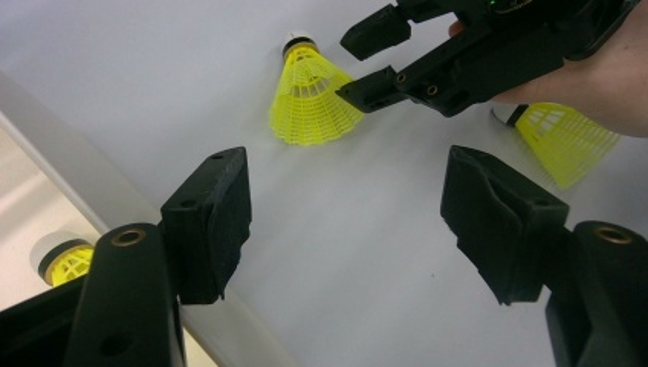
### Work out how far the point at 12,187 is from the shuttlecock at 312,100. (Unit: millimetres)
195 millimetres

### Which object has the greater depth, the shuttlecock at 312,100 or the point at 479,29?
the shuttlecock at 312,100

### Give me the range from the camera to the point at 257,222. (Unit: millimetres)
222 millimetres

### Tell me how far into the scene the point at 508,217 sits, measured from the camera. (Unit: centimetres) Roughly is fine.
8 centimetres

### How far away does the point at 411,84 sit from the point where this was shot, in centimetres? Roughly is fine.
17 centimetres

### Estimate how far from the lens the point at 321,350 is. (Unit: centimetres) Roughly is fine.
21 centimetres

